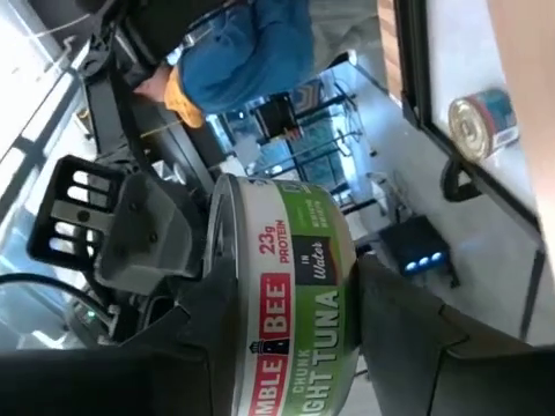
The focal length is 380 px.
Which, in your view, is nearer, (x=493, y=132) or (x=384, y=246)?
(x=493, y=132)

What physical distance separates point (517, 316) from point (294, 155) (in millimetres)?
3369

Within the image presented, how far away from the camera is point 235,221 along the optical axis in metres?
0.097

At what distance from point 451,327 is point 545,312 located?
9.596 feet

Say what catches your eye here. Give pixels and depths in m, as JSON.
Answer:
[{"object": "underside", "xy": [363, 294], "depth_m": 0.090}, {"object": "green label", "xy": [322, 318], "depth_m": 0.090}]

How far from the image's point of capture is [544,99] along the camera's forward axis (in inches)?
7.25

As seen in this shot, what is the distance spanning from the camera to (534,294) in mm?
2435

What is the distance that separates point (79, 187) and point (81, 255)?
37mm

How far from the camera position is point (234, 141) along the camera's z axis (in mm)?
5153

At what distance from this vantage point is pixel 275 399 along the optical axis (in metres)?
0.092

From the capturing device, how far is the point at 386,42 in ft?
2.398

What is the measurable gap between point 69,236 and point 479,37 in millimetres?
497

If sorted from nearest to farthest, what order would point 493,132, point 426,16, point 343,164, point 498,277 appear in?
point 493,132 → point 426,16 → point 498,277 → point 343,164

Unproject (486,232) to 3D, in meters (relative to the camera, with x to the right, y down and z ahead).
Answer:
(1.496, 0.180, 2.745)

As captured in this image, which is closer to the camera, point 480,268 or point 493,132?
point 493,132

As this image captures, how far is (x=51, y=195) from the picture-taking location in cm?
18.8

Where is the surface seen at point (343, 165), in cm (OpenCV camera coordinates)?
(97.5, -62.4, 561.1)

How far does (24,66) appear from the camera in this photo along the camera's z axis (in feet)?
11.364
